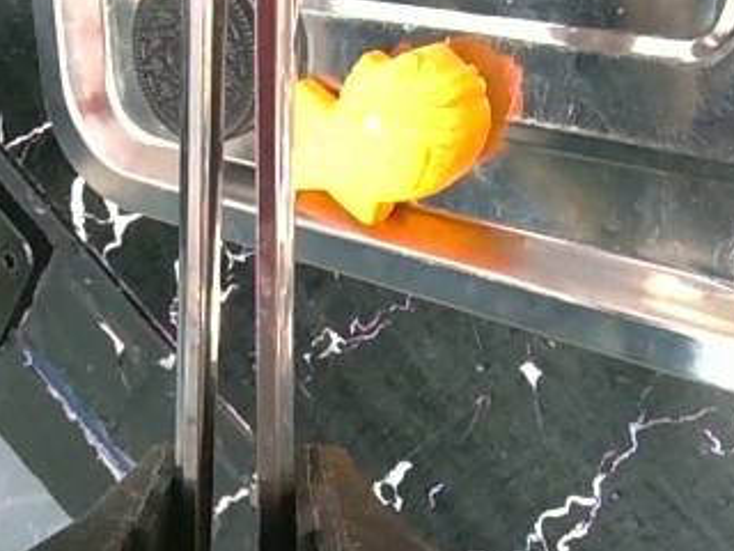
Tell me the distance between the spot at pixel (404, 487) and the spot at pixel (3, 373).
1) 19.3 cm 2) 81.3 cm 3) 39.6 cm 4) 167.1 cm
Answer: 1
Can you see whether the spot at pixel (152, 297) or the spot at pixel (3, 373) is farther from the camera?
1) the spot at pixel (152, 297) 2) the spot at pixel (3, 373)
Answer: 2
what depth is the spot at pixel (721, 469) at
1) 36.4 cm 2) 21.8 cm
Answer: 2
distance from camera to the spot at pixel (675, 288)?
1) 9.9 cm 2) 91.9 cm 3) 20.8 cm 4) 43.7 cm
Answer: 3
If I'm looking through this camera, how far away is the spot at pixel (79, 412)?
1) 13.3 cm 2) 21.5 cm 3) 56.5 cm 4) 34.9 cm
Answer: 4
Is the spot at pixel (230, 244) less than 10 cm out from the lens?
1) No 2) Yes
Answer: 1
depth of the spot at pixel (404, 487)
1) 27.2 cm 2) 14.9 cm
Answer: 1
